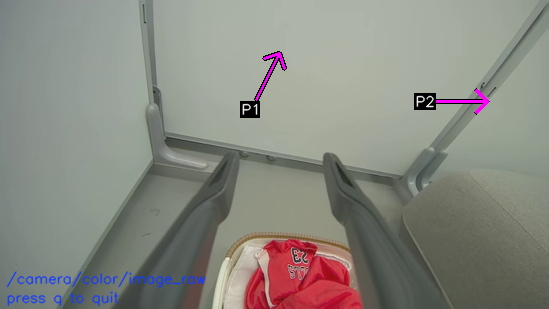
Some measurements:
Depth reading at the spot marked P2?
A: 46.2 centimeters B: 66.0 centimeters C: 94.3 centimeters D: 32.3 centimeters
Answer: B
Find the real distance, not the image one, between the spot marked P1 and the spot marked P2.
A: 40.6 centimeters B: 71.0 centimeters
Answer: B
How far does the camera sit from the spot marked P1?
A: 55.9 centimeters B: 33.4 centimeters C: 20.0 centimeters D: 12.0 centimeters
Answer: A
